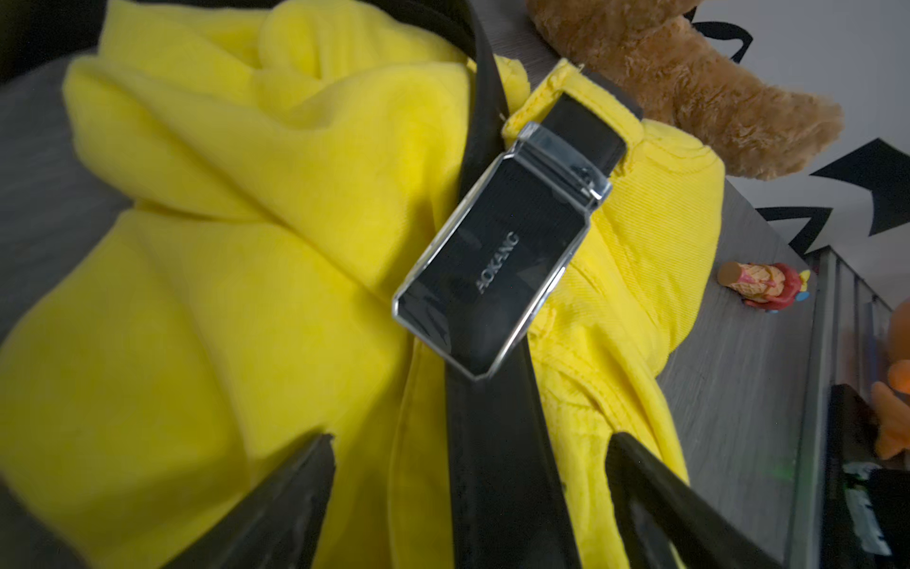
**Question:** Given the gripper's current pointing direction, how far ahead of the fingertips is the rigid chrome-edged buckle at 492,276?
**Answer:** about 0.019 m

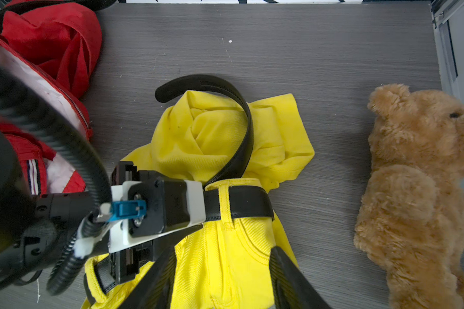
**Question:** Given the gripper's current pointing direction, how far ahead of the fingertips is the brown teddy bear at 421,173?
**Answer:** about 0.102 m

